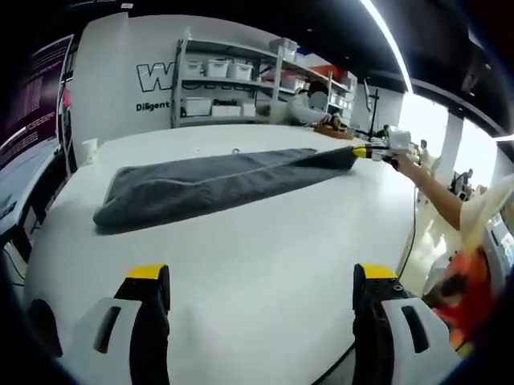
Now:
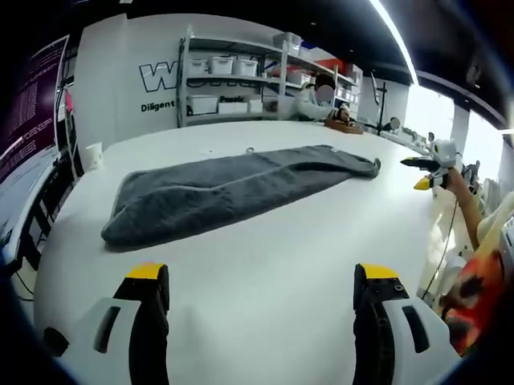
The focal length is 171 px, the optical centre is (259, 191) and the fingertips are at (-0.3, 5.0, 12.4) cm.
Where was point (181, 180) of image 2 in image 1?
[168, 175]
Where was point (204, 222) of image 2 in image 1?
[185, 211]
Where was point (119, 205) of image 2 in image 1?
[111, 195]
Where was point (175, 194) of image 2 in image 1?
[162, 186]
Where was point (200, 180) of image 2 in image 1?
[186, 176]
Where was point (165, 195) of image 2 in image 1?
[153, 186]
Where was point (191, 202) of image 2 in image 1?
[175, 193]
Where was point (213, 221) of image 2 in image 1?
[193, 210]
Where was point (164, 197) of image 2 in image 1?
[152, 188]
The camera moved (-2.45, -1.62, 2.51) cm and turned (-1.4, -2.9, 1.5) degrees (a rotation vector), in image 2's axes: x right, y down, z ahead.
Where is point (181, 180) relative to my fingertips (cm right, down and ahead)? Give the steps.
Same point in image 1: (168, 175)
Lens distortion: small
Without the rotation = (168, 175) rotated by (1.4, 2.9, -1.5) degrees = (178, 173)
Parallax in y = 173 - 180 = -7 px, too small to triangulate
Depth by eye ~ 31.7 cm
Right of the camera ~ -15.9 cm
Down from the camera ~ -2.4 cm
Offset = (right, down, depth) - fingertips = (-15.9, -2.4, 31.7) - (-0.3, 5.0, 12.4) = (-15.6, -7.4, 19.3) cm
Between the fingers? no
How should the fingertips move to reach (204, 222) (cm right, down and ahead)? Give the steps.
Same point in image 1: (185, 211)
Lens distortion: small
Without the rotation = (185, 211) rotated by (1.4, 2.9, -1.5) degrees = (196, 208)
Parallax in y = 208 - 222 = -14 px
Pixels from centre = 208 - 191 = 17 px
Depth = (focal length * move down - pixels from centre * move ahead) / parallax = (171 * (-1.62) - 17 * 2.51) / (-14) = (-277.02 - 42.67) / (-14) = -319.69 / (-14) = 22.8 cm
Right of the camera ~ -7.8 cm
Down from the camera ~ 4.3 cm
Offset = (right, down, depth) - fingertips = (-7.8, 4.3, 22.8) - (-0.3, 5.0, 12.4) = (-7.5, -0.7, 10.4) cm
Between the fingers? no
